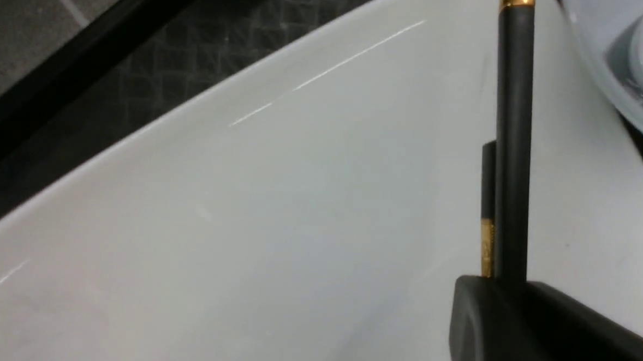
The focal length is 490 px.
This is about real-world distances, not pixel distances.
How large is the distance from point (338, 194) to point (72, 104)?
9.1 cm

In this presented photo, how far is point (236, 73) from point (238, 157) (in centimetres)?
2.9

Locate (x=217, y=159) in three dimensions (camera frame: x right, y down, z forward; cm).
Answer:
(-3.4, -0.7, 16.2)

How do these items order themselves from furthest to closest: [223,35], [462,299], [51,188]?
1. [223,35]
2. [51,188]
3. [462,299]

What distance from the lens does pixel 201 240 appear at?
6.37 inches

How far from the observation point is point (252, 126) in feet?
0.54

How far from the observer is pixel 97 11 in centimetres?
15.9

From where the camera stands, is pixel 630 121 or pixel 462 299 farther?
pixel 630 121

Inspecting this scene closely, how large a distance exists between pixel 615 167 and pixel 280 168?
12.8 cm

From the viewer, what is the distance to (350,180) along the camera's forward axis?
17.3cm

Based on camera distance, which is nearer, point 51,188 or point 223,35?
point 51,188

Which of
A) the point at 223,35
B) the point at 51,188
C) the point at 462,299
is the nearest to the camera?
the point at 462,299

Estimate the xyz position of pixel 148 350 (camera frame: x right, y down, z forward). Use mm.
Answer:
(-55, 54, 158)

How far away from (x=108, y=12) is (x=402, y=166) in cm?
11.0

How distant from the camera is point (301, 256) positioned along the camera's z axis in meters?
0.17

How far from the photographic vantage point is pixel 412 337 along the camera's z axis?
0.578 ft

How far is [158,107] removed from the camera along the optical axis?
163mm

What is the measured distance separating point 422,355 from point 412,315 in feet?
0.05

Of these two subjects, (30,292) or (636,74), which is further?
(636,74)

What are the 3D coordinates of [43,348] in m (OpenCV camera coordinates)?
(-0.084, 0.051, 0.149)

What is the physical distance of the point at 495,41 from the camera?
0.595ft

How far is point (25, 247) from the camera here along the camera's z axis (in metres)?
0.14

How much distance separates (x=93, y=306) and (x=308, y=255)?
0.228 feet
